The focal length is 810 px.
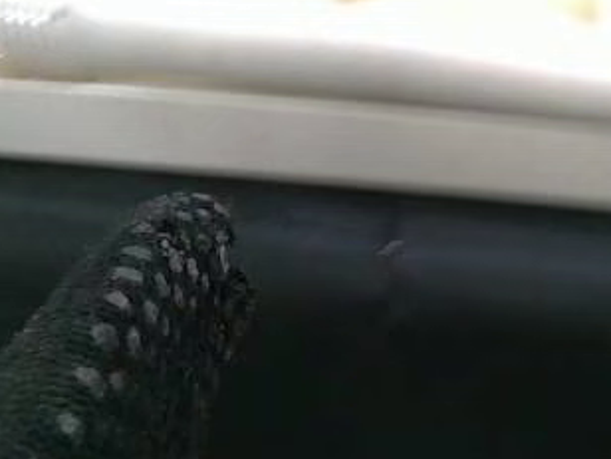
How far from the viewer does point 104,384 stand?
0.222ft

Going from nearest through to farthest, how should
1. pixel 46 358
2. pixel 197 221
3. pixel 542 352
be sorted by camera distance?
pixel 46 358, pixel 197 221, pixel 542 352

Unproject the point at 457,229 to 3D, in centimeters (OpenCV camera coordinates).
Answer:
(5.5, 0.0, 28.7)

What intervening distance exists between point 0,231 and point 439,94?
0.16 metres

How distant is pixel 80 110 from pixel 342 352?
13.3 centimetres

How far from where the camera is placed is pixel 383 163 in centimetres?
29.0

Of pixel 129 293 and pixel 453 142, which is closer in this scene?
pixel 129 293

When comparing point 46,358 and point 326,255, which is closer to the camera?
point 46,358

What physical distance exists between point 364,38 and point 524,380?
12.9 cm

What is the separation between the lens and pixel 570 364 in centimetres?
24.8

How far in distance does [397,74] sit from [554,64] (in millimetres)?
54

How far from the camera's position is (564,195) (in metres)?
0.28

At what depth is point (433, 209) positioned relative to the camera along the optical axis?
29.8cm

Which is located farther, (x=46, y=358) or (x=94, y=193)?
(x=94, y=193)

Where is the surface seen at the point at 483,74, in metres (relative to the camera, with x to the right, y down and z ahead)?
(0.061, -0.053, 0.270)

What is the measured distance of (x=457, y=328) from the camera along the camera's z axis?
0.26 m

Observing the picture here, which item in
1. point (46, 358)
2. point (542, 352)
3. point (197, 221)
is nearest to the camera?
point (46, 358)

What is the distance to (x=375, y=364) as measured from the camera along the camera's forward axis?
0.873ft

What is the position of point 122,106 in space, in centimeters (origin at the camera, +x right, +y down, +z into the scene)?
(-6.6, -4.5, 30.2)

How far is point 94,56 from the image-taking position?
0.995ft

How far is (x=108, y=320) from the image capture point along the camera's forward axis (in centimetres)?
7.2

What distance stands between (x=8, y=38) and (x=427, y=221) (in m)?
0.17
